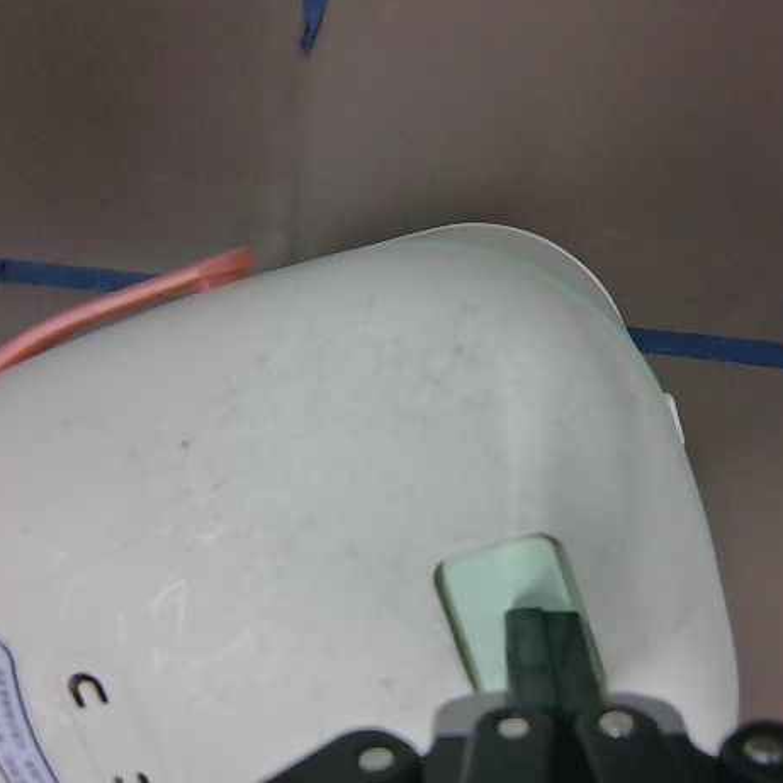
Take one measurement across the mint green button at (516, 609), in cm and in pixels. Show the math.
True size ~ 2.6 cm
Edges: (453, 632), (575, 588)
Apparent size = sqrt((575 - 453)**2 + (632 - 588)**2) = 130 px
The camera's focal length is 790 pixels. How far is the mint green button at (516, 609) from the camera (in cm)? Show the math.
Depth = focal length * true size / apparent size = 790 * 2.6 / 130 = 15.8 cm
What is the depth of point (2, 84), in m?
0.322
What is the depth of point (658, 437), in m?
0.162
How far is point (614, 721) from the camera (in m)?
0.114
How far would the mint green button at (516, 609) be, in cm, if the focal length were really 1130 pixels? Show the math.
Depth = focal length * true size / apparent size = 1130 * 2.6 / 130 = 22.6 cm
